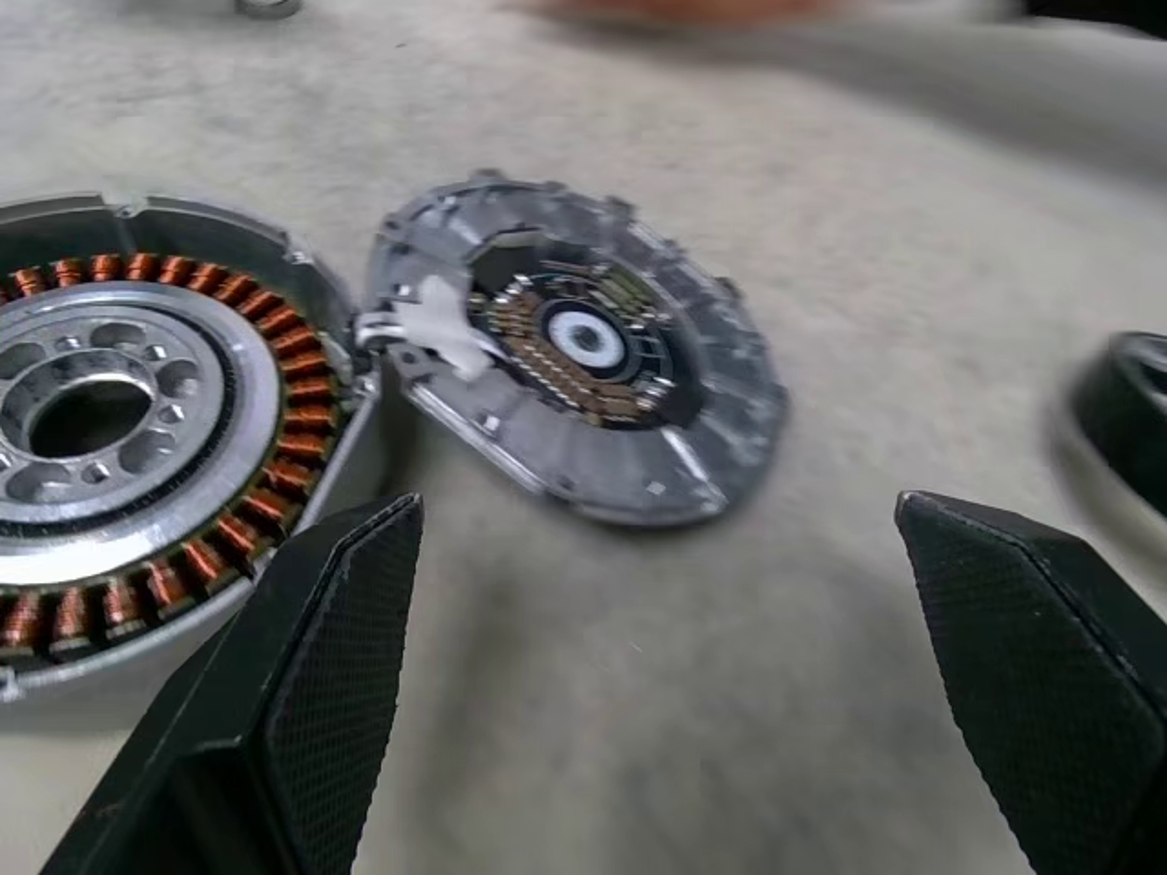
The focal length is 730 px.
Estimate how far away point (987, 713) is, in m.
0.081
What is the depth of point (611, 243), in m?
0.165
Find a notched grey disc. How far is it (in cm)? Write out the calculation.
Position in the image: (557, 332)
Opposite edges: (398, 213), (757, 482)
Size in the image = sqrt((757 - 398)^2 + (482 - 213)^2) = 449 px
Physical size: about 8.6 cm
Distance = focal length * physical size / size in the image = 730 * 8.6 / 449 = 14.0 cm
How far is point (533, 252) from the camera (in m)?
0.153
